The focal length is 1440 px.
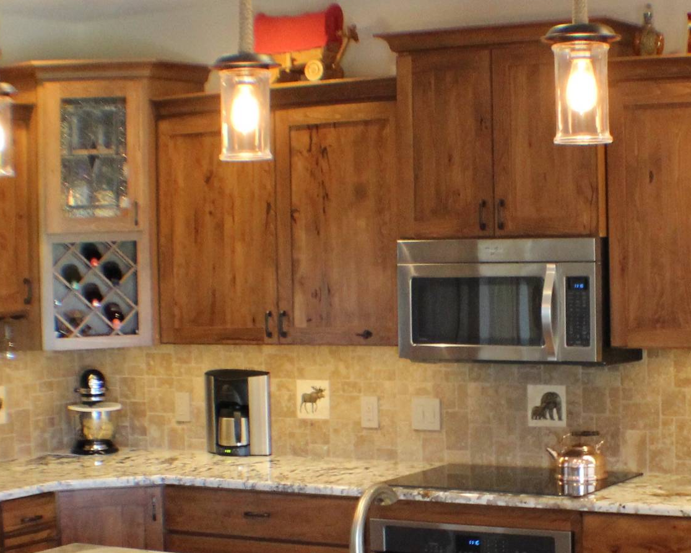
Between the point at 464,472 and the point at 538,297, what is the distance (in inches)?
29.2

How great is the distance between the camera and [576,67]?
2.65 metres

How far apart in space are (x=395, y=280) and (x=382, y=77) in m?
0.76

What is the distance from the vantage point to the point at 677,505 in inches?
175

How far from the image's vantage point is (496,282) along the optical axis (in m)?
5.02

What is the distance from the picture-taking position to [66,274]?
589cm

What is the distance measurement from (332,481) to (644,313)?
4.25 ft

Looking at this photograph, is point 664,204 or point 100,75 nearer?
point 664,204

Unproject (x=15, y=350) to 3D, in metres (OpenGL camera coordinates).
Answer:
(-1.32, -0.31, -5.97)

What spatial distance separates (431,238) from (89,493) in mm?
1624

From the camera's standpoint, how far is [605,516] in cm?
457

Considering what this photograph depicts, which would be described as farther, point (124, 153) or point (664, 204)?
point (124, 153)

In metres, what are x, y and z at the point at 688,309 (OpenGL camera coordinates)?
(1.14, -0.11, -4.75)

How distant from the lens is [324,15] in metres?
5.64

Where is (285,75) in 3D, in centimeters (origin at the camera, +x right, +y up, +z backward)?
(-23, 77, -571)

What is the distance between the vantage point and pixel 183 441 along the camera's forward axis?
20.4 feet

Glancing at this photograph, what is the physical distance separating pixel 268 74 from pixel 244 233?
2631 millimetres

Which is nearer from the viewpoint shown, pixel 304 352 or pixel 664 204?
pixel 664 204

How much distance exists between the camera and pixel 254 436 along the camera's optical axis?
590 centimetres

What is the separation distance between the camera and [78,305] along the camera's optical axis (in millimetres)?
5867

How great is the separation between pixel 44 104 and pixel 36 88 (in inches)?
2.7
